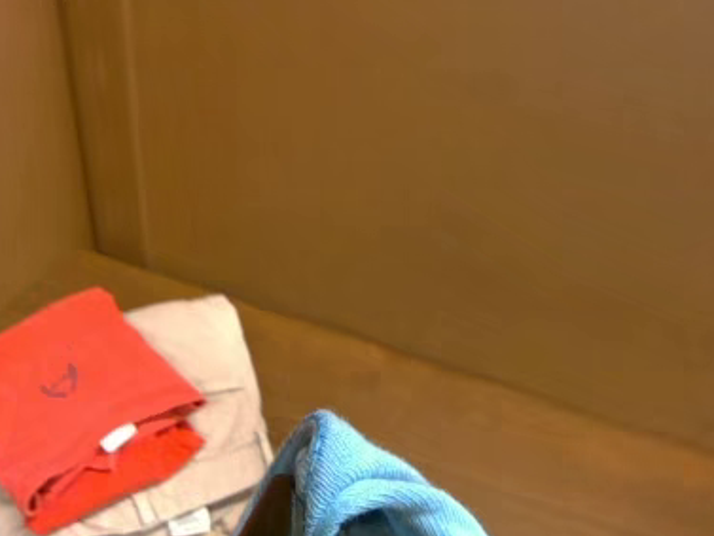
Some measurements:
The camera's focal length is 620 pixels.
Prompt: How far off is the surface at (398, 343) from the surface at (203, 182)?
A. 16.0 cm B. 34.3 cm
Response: B

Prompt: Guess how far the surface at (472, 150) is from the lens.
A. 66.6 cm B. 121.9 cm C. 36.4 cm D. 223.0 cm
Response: A

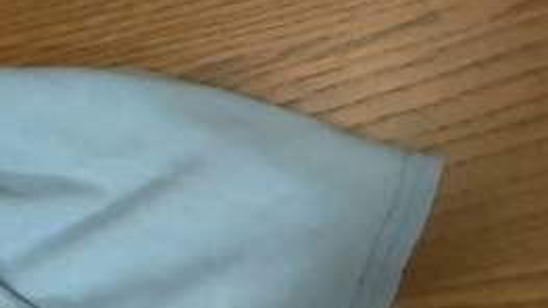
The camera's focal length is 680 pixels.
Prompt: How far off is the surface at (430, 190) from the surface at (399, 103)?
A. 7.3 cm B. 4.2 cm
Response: B

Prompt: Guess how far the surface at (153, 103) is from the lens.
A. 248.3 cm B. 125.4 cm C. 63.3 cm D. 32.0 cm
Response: D

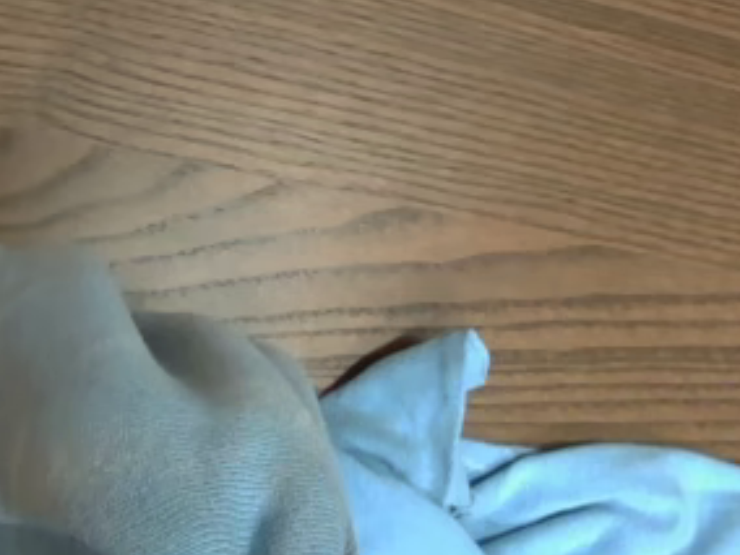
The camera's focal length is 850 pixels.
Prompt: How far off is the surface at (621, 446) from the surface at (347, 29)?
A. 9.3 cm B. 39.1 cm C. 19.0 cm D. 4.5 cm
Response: C

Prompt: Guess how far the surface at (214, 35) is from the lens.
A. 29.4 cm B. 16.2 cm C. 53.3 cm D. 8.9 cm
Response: A

